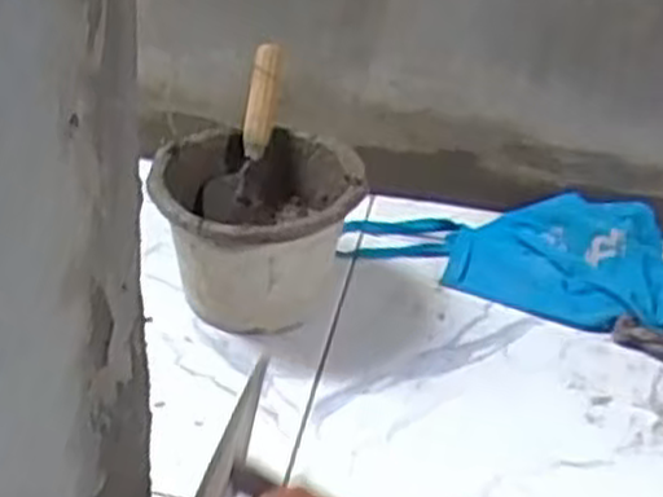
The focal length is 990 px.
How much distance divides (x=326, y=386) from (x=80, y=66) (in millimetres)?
725

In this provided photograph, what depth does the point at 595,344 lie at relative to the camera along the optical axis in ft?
3.567

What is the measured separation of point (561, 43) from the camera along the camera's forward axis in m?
1.300

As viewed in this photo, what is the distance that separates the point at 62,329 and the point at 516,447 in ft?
2.255

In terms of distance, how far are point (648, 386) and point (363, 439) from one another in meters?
0.312

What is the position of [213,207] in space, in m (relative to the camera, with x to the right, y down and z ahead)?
(-0.137, -0.047, 1.132)

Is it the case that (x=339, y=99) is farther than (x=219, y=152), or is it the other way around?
(x=339, y=99)

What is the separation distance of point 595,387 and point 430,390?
169mm

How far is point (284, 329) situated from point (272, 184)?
17.8 cm

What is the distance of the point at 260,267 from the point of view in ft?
3.211

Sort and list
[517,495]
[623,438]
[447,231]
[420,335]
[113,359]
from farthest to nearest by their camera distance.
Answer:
[447,231]
[420,335]
[623,438]
[517,495]
[113,359]

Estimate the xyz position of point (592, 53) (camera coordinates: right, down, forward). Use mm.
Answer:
(344, -258, 1328)

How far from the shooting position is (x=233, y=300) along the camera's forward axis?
3.324ft

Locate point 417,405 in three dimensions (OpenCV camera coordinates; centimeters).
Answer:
(8.2, 15.2, 96.8)

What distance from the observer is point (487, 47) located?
49.69 inches

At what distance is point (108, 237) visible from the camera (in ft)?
1.087

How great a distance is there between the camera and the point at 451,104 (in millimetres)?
1284

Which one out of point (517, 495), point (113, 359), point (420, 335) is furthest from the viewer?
point (420, 335)

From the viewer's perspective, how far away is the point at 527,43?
128.5 cm

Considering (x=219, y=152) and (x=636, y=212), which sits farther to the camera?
(x=636, y=212)

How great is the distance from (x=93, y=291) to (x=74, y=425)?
44 mm

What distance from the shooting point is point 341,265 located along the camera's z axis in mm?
1181

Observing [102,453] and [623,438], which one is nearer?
[102,453]
